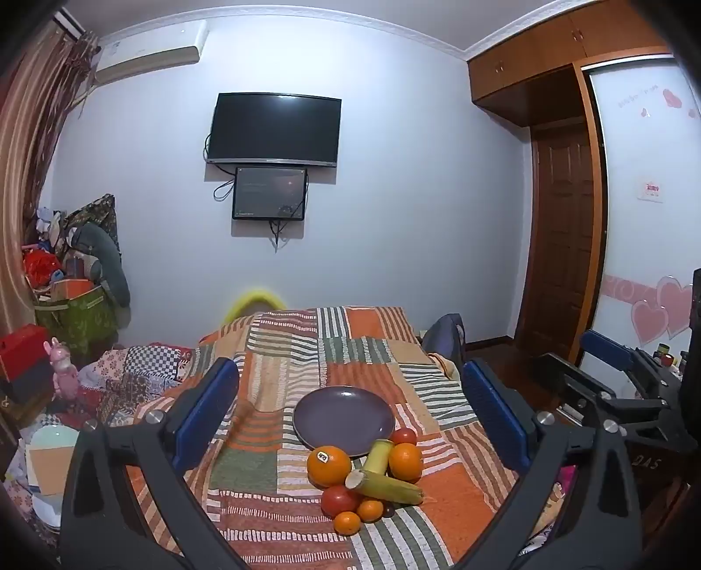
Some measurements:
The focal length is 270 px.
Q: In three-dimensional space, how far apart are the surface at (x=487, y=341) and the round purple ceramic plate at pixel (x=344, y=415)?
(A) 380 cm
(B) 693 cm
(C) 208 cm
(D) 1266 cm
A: (C)
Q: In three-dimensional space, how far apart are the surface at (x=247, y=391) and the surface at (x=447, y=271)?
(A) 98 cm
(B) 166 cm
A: (B)
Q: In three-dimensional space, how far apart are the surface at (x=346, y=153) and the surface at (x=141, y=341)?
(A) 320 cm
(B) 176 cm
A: (B)
